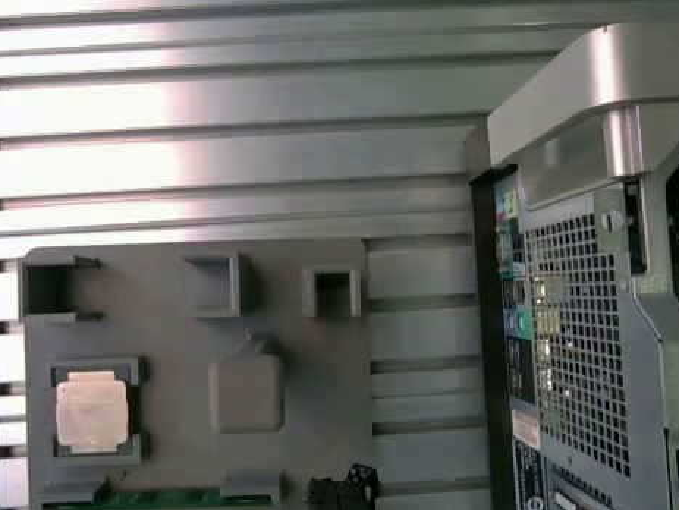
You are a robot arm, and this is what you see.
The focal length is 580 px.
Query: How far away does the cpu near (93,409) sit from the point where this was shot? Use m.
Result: 0.339 m.
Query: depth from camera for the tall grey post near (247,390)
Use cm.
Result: 22.6 cm.
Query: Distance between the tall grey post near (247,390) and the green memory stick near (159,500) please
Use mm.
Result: 162 mm.
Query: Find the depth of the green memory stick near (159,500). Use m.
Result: 0.337 m.
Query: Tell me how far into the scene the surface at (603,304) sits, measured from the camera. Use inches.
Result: 10.0 in.
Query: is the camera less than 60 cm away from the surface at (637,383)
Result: Yep.
